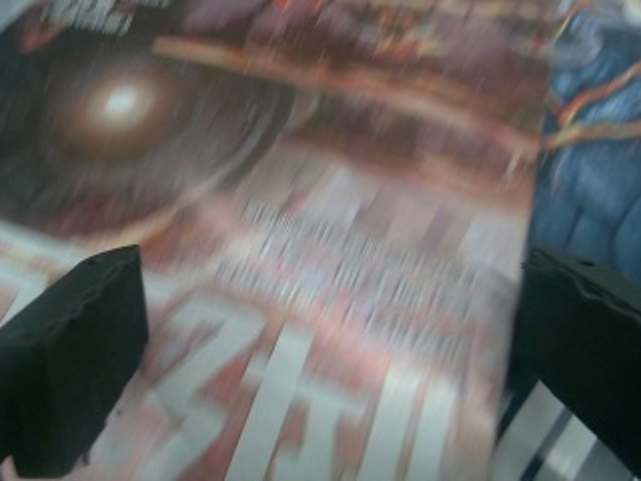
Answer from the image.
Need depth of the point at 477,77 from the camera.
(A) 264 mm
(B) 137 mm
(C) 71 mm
B
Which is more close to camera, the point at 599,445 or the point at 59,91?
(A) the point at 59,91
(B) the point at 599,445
B
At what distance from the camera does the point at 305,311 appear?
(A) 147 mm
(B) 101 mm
B
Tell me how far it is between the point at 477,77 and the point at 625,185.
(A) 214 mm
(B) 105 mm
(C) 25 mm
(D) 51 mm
D
